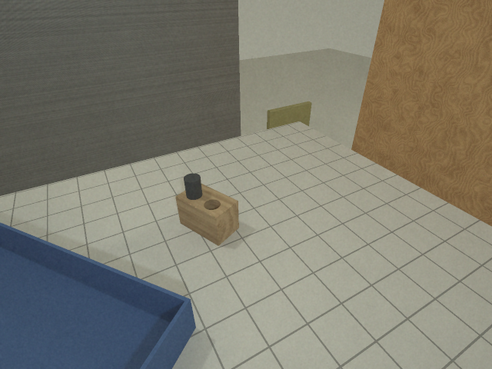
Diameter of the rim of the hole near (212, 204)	0.019 m
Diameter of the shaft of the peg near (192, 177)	0.019 m
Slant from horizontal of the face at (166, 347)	90 degrees
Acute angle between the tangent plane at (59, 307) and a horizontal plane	0 degrees
